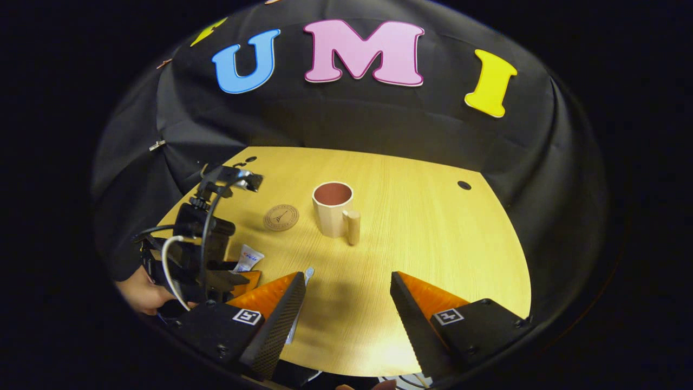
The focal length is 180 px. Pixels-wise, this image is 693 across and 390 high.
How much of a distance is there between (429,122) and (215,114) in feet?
2.716

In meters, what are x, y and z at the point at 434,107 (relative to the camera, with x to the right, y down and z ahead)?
(0.271, -0.324, 0.421)

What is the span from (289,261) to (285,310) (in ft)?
0.749

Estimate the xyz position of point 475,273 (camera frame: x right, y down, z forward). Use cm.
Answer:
(24.6, 16.0, 23.8)

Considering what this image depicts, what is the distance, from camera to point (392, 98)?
432 millimetres

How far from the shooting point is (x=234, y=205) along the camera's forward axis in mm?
427

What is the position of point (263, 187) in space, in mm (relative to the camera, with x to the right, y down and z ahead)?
(-255, -43, 486)

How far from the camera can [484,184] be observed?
1.530 ft

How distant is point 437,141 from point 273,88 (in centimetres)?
60.6

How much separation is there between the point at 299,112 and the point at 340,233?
0.494 meters

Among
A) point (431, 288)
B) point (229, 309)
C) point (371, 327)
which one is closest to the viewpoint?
point (229, 309)

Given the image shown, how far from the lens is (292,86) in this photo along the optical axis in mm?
439

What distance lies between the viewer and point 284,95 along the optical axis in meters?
0.468

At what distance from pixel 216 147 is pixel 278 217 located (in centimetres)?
67.7

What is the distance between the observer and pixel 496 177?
0.525m

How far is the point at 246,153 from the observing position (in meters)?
0.698

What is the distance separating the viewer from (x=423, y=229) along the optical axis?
338 millimetres

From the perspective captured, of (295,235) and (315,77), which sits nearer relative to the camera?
(295,235)

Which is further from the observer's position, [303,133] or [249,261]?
[303,133]

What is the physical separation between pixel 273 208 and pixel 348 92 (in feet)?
1.452

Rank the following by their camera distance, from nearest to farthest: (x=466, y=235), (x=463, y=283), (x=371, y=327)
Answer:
1. (x=371, y=327)
2. (x=463, y=283)
3. (x=466, y=235)

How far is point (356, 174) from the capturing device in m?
0.517

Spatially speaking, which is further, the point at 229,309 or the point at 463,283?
the point at 463,283
